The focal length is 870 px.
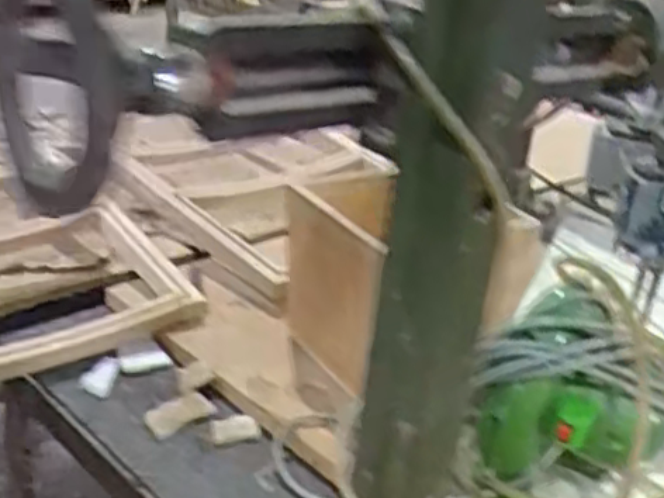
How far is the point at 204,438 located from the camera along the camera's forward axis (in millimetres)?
1075

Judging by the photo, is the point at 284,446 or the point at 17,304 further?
the point at 17,304

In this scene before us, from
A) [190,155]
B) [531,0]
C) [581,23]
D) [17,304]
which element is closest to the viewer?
[531,0]

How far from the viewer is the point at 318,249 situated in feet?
3.629

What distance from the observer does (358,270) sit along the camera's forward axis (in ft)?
3.501

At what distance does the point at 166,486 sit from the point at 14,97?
54.8cm

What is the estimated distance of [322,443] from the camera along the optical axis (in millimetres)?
1054

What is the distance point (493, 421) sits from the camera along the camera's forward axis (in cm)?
85.9

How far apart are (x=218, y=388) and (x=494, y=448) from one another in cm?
40.9

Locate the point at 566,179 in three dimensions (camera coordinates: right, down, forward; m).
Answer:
(0.618, -0.184, 2.296)

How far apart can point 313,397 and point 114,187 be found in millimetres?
621

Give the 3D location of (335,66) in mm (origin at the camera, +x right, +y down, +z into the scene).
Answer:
(3, -131, 625)

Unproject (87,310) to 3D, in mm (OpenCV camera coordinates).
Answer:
(-367, 92, 1314)

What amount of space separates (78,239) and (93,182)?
102.2 cm

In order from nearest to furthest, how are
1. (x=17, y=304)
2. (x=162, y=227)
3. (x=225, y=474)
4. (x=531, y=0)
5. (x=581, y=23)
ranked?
(x=531, y=0), (x=581, y=23), (x=225, y=474), (x=17, y=304), (x=162, y=227)

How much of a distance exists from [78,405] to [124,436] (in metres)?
0.114

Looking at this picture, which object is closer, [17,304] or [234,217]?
[17,304]

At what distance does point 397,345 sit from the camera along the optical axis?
73.4cm

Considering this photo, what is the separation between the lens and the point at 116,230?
4.938 ft

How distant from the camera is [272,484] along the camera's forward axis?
3.331 feet

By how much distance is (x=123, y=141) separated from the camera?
176.2 cm

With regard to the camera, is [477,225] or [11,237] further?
[11,237]

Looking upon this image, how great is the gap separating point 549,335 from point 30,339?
0.692 m
